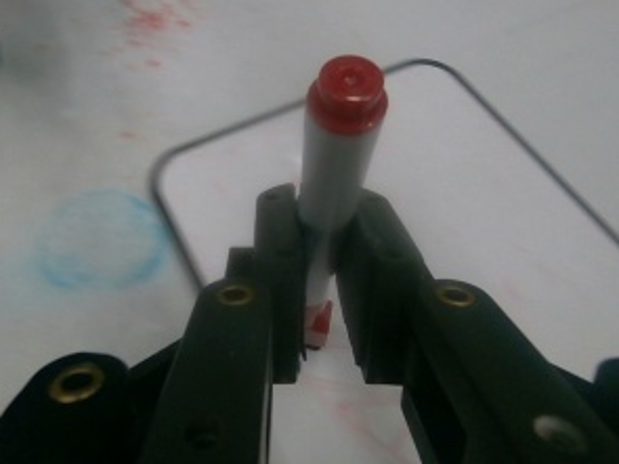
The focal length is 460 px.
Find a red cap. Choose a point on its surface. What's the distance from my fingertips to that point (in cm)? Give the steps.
Where the fingertips would meet: at (316, 238), depth ≈ 11.2 cm
Red cap: at (347, 101), depth ≈ 6.7 cm
Ahead = object depth − fingertip depth = 6.7 − 11.2 = -4.5 cm
Right of the fingertips ≈ 0.1 cm
Down from the fingertips ≈ -2.3 cm
Straight-line distance = √(ahead² + right² + down²) = √((-4.5)² + 0.1² + (-2.3)²) = 5.1 cm
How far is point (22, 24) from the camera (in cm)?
23.5
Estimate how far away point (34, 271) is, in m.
0.170
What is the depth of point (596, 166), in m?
0.209
